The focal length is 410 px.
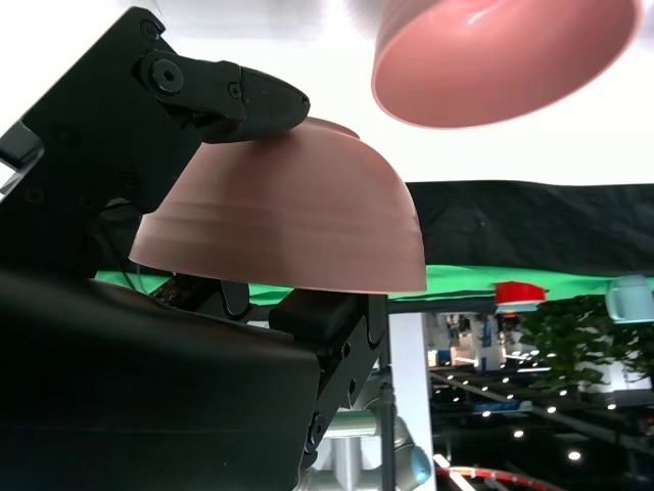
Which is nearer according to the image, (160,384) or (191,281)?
(160,384)

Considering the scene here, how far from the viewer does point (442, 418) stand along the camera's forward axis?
545.6 cm

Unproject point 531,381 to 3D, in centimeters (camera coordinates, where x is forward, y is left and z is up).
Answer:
(509.7, -257.6, -169.1)

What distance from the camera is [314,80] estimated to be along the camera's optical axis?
0.298m

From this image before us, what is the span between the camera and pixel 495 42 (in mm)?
240

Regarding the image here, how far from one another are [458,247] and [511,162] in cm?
34.4

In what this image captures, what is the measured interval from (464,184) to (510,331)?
4968mm

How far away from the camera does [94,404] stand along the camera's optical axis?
0.182 feet

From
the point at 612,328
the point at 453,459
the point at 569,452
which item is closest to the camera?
the point at 612,328

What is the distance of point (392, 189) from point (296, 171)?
0.037 metres

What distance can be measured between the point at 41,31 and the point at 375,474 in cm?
166.4

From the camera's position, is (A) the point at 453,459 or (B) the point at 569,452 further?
(A) the point at 453,459

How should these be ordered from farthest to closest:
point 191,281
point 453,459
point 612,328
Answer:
point 453,459
point 612,328
point 191,281

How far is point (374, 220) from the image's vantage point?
12.7 cm

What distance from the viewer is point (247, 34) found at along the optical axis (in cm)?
24.7

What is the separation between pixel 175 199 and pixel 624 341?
3.547 metres

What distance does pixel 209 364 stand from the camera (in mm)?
67

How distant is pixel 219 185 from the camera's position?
4.45 inches

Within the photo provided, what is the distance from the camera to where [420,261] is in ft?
0.460

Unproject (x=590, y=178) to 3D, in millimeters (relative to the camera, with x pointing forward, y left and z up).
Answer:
(532, -347, 93)

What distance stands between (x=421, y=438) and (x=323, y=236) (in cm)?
211.7

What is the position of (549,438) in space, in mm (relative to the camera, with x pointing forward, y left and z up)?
(4761, -2622, -2270)

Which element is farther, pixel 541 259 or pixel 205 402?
pixel 541 259
